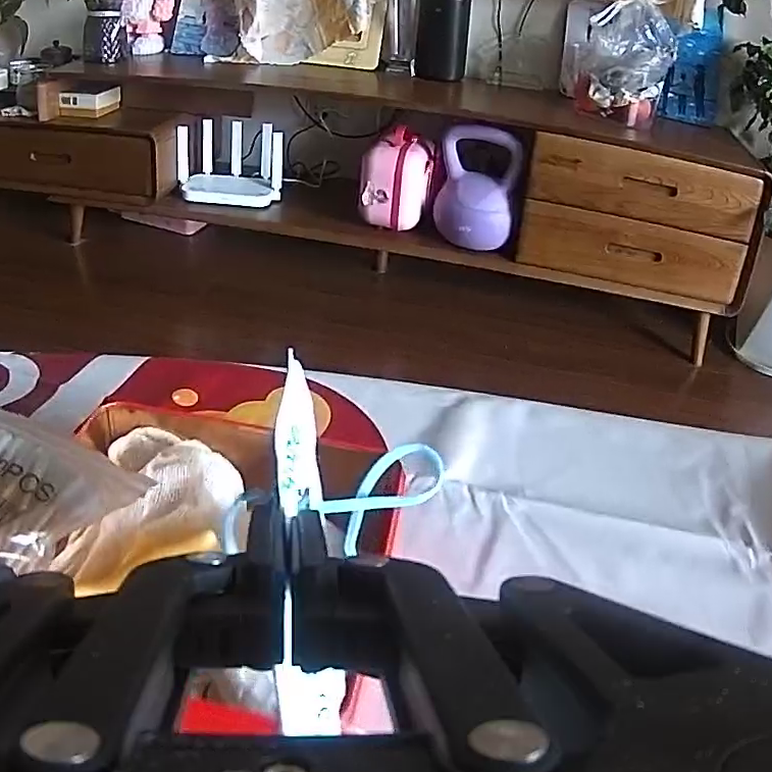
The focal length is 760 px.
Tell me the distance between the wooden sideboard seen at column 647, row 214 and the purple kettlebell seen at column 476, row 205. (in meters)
0.361 m
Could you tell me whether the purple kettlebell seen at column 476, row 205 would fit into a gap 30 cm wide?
Yes
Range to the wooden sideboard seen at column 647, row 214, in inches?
55.4 in
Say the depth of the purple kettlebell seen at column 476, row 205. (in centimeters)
154.1 cm
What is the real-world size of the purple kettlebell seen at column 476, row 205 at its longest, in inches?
10.4 in
